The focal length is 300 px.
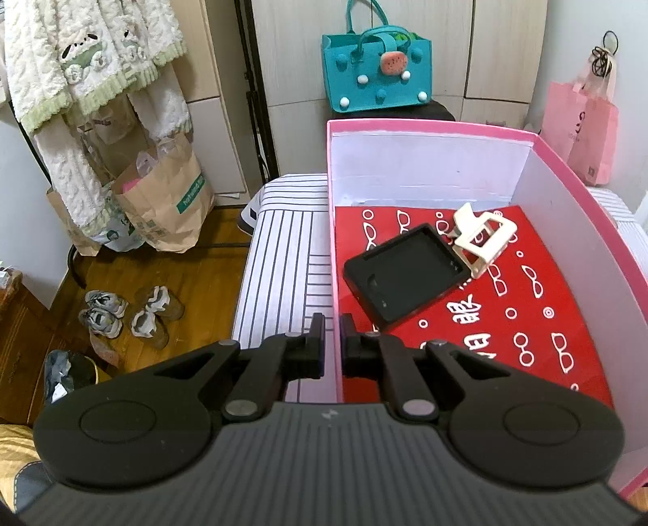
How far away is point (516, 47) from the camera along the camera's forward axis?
75.9 cm

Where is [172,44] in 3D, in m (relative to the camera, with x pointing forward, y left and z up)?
(0.644, 0.457, 0.605)

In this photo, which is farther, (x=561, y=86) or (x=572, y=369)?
(x=561, y=86)

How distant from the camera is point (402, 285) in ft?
0.722

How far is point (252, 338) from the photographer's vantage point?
0.218 meters

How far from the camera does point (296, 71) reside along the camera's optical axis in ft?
2.680

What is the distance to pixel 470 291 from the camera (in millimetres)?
223

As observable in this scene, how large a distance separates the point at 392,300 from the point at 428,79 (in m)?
0.766

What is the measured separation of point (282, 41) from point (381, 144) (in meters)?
0.750

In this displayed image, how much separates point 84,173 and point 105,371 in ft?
2.185

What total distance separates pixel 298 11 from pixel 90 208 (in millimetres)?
796

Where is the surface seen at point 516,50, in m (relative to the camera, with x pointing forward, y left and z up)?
(0.768, -0.706, 0.744)

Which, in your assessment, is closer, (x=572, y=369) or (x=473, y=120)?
(x=572, y=369)

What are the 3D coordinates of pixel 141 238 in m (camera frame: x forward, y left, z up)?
(0.926, 0.662, 0.042)

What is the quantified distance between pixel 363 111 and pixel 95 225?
2.650 feet

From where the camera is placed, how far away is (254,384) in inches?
2.63

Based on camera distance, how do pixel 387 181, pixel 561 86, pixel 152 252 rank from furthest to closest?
pixel 152 252, pixel 561 86, pixel 387 181

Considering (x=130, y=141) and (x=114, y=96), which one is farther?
(x=130, y=141)

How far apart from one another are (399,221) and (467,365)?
0.201 meters

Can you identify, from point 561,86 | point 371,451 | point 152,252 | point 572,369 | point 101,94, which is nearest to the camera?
point 371,451

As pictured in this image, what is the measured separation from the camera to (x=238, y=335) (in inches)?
8.73

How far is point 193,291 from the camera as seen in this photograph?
41.94 inches

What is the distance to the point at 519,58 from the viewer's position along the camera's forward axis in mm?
790
